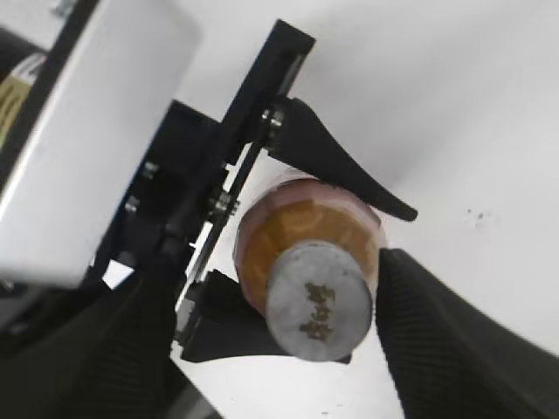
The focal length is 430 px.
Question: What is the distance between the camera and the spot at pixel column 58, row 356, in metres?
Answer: Roughly 0.071 m.

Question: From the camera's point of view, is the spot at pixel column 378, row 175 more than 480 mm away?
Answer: Nope.

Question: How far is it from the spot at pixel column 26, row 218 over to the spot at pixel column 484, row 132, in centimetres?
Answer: Close to 31.0 cm.

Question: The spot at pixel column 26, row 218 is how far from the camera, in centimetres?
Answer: Somewhere near 8.7 cm.

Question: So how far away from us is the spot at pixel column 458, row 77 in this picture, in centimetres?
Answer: Roughly 31.5 cm.

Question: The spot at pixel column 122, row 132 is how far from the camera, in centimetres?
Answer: I'd say 9.1 cm.

